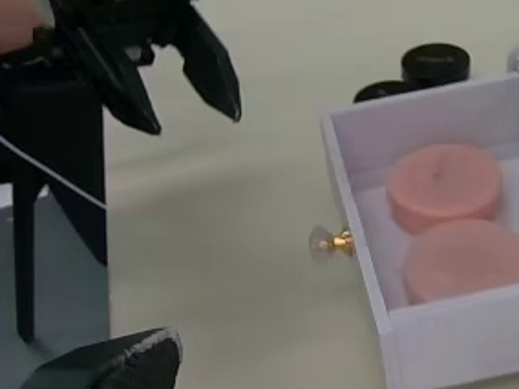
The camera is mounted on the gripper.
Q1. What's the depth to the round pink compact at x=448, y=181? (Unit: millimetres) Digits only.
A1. 338

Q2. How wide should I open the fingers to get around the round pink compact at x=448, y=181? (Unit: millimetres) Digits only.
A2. 54

